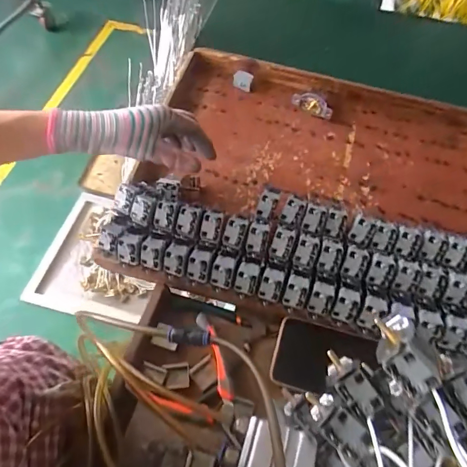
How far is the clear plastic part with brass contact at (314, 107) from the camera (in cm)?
61.8
